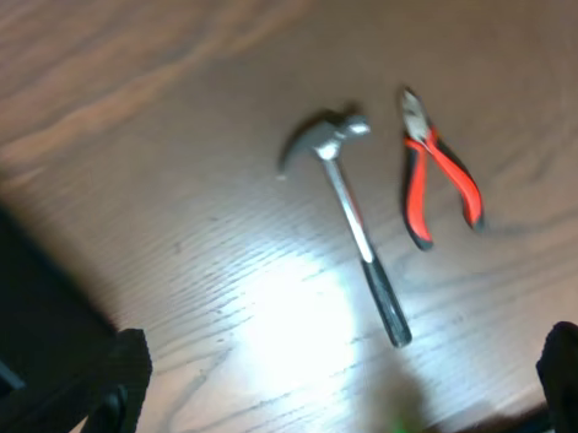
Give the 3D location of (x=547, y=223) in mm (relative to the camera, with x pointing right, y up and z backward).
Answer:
(195, -6, -284)

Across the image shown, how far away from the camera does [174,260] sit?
0.294m

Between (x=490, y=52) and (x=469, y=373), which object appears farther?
(x=469, y=373)

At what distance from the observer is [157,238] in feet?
0.950

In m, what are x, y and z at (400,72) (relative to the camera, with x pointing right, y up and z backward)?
(0.073, 0.093, -0.253)

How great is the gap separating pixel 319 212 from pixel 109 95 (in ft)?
0.510

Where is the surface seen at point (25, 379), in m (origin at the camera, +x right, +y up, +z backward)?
(-0.147, -0.092, -0.233)

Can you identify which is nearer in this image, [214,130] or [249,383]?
[214,130]

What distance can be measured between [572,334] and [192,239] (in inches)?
9.69

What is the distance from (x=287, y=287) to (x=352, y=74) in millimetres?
158

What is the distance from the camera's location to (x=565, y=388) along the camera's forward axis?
3.14 inches

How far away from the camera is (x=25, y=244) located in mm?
285

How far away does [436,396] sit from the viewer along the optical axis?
0.333 m

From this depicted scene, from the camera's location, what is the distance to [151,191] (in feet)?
0.915

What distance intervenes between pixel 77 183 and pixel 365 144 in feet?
0.639

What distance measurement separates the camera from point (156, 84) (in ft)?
0.844

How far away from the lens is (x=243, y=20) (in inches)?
9.64

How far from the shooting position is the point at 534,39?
0.805ft

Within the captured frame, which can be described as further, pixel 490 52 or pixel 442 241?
pixel 442 241

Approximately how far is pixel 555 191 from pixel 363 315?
17.0 centimetres

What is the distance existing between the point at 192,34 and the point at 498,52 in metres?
0.196
